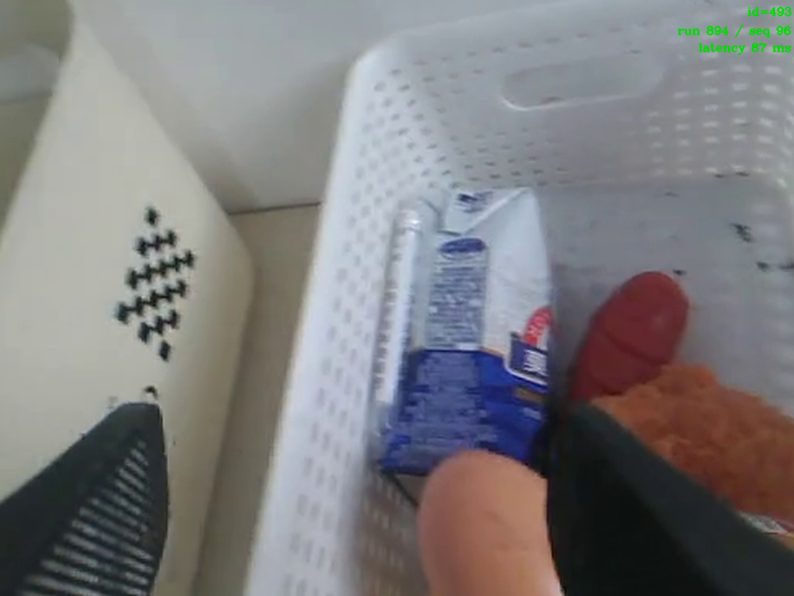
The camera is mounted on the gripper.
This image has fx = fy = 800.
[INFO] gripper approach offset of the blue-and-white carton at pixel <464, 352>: 4.7 inches
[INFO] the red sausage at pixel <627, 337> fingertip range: 6.3 inches
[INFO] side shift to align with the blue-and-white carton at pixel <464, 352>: Right: 1.3 inches
